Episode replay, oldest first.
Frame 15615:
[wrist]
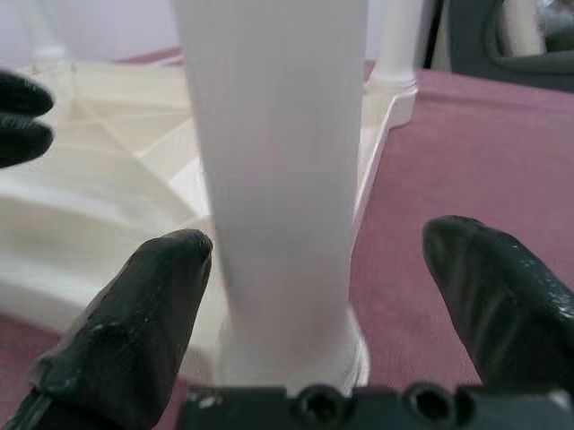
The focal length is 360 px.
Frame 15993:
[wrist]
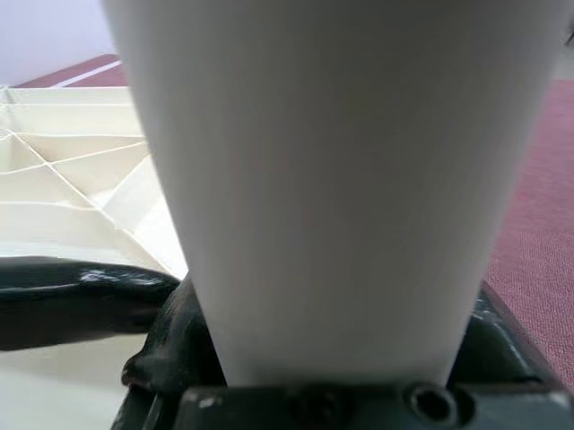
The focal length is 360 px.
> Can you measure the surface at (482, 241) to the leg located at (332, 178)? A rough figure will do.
3 centimeters
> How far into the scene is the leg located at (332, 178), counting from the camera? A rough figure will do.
5 centimeters
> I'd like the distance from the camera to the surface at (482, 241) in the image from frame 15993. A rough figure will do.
6 centimeters
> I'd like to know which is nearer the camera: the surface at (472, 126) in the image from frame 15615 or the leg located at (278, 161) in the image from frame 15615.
The leg located at (278, 161) in the image from frame 15615
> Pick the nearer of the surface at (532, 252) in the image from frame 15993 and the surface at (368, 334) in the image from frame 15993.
The surface at (368, 334) in the image from frame 15993
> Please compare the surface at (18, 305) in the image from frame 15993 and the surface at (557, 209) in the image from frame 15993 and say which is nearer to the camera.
The surface at (18, 305) in the image from frame 15993
